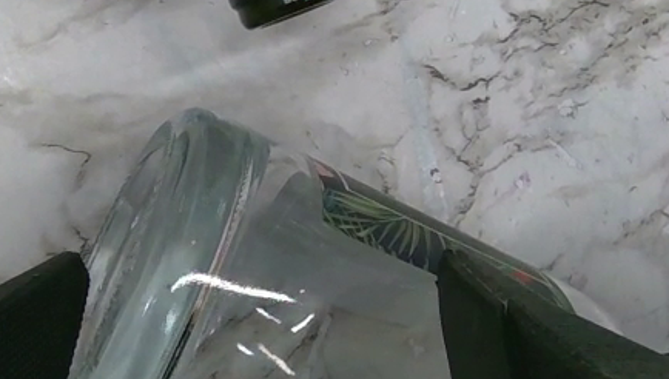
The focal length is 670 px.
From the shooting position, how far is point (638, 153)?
0.905ft

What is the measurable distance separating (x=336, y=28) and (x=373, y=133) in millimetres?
38

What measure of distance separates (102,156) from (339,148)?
0.078m

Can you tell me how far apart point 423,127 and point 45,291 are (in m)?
0.152

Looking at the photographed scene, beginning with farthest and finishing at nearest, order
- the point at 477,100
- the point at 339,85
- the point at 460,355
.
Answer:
1. the point at 477,100
2. the point at 339,85
3. the point at 460,355

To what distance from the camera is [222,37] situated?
0.687 feet

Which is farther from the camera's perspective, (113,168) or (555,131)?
(555,131)

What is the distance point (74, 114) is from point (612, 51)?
20.1 cm

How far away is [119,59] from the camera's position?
199 millimetres

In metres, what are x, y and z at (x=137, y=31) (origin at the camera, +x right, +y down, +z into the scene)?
(-0.060, -0.048, 0.200)

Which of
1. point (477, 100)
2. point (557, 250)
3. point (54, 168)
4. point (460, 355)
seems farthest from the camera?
point (557, 250)

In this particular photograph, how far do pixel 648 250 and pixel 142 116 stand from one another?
0.691 ft

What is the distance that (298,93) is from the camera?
221 mm

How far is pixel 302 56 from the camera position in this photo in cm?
22.0

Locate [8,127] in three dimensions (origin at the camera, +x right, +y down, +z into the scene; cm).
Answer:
(-9.6, -1.8, 18.9)

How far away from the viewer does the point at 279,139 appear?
220 mm

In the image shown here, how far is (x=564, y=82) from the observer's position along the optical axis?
25.9 centimetres

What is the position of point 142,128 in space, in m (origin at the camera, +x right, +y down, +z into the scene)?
(-0.060, -0.019, 0.204)

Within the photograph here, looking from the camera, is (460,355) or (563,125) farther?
(563,125)

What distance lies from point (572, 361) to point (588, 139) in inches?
7.74

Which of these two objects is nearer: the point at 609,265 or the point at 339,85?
the point at 339,85

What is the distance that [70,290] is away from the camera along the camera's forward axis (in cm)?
13.3

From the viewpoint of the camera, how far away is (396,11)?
0.755 feet
